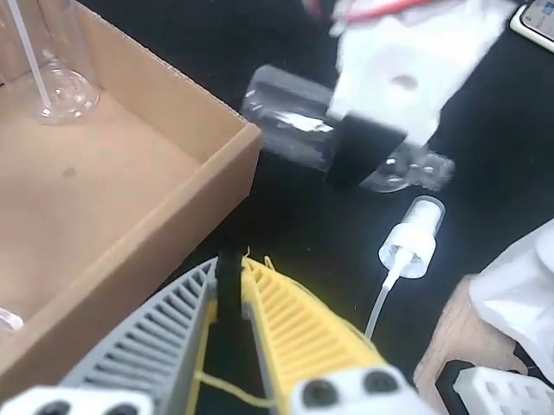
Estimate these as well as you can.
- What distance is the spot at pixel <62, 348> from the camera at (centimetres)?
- 14.1 cm.
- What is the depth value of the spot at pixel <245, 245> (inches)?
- 8.0 in.
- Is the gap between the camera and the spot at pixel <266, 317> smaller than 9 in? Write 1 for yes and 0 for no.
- 1
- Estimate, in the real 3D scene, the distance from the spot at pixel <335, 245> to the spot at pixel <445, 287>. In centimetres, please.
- 6.1 cm.
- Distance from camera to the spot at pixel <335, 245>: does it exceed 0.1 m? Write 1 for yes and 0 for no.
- 1
